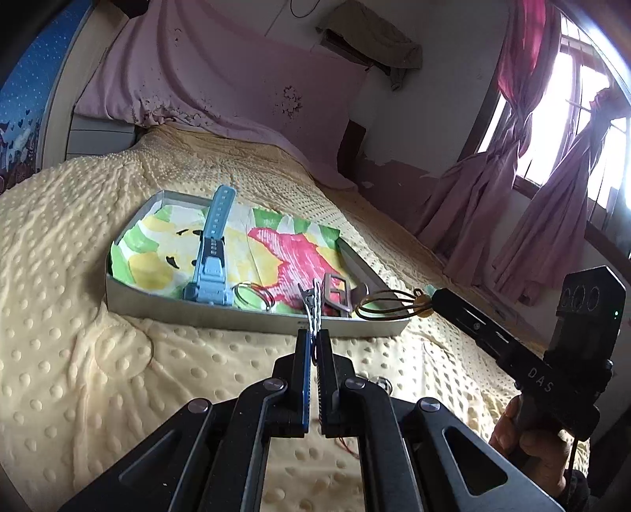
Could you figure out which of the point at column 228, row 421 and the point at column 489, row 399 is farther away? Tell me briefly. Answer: The point at column 489, row 399 is further away.
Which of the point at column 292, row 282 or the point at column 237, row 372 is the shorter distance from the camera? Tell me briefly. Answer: Pretty sure it's the point at column 237, row 372.
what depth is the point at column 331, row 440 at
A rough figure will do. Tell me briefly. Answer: About 6 inches from the camera.
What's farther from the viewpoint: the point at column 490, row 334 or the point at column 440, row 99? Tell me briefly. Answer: The point at column 440, row 99, it's more distant.
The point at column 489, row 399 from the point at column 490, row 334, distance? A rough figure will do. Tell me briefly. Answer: My estimate is 14 inches.
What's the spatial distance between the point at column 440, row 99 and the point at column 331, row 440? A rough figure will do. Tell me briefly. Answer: Roughly 67 inches.
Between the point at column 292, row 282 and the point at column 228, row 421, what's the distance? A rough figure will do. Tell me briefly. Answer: The distance is about 10 inches.
